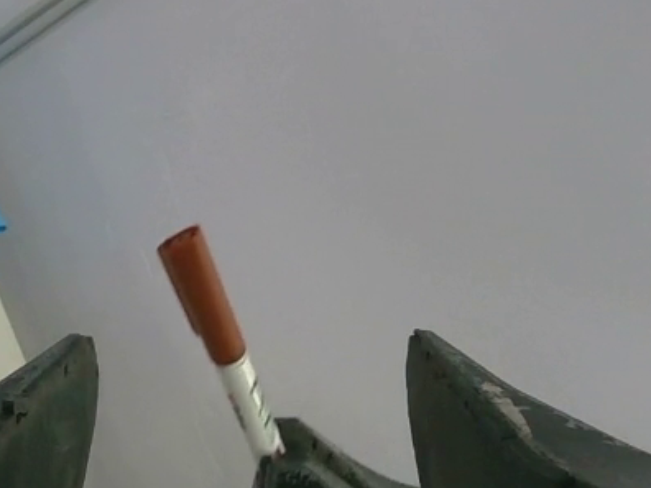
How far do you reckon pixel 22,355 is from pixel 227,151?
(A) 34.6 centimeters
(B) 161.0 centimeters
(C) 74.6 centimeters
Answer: A
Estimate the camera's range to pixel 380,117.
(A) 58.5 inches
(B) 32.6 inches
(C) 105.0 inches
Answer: B
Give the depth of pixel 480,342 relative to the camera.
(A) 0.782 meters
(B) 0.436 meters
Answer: A
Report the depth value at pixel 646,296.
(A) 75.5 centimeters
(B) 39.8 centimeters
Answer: A
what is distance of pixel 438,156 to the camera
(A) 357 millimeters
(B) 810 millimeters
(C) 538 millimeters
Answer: B
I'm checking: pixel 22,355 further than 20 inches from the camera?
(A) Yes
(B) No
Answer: A
